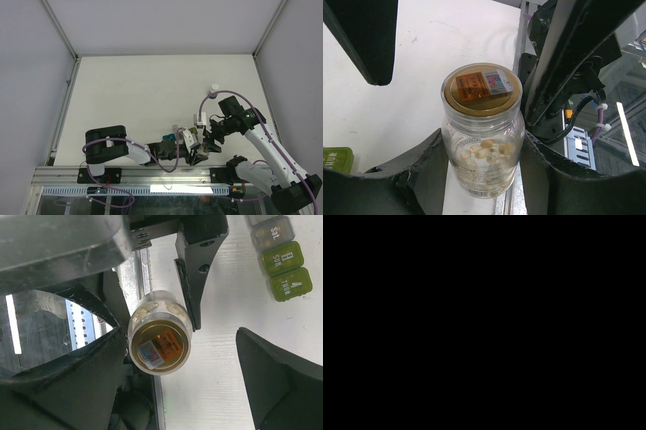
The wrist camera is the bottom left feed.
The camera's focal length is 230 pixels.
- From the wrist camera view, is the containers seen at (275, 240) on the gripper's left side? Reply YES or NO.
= NO
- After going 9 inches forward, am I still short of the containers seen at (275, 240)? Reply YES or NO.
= NO
